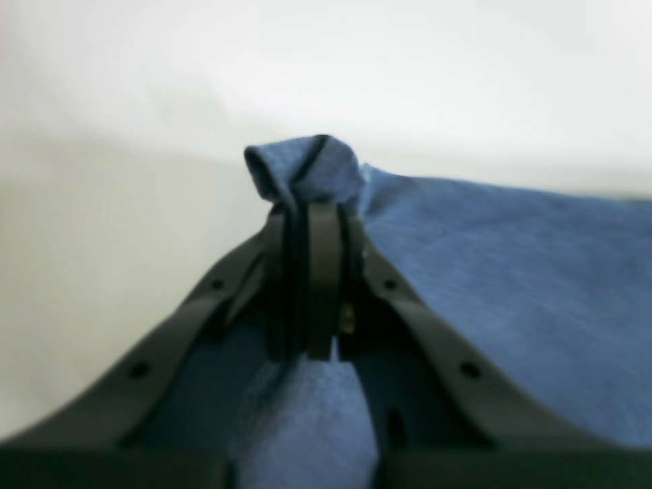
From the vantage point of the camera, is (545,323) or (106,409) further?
(545,323)

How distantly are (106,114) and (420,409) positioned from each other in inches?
7.07

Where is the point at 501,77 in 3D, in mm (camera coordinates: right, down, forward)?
(96, -92, 206)

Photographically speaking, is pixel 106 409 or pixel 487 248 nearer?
pixel 106 409

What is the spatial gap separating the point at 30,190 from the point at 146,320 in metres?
0.077

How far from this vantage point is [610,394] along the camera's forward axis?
6.72 inches

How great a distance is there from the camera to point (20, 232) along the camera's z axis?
0.153 meters

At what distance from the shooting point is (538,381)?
0.552 feet

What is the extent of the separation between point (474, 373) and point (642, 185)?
0.219 metres

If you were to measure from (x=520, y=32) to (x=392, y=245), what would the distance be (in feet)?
0.495

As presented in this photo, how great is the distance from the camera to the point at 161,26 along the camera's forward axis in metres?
0.178

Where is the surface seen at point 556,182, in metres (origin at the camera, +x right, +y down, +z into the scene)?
(0.123, -0.033, 0.202)

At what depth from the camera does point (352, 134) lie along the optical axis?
0.186m

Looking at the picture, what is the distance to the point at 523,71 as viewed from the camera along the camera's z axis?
0.209m

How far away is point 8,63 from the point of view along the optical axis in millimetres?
163

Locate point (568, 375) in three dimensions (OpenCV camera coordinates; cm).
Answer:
(11.0, 6.0, 17.1)

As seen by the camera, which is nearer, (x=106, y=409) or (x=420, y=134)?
(x=106, y=409)

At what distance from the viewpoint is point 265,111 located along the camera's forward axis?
180 mm

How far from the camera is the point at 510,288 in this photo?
0.175m

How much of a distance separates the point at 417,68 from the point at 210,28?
0.108 m

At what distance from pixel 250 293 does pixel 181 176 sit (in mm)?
107
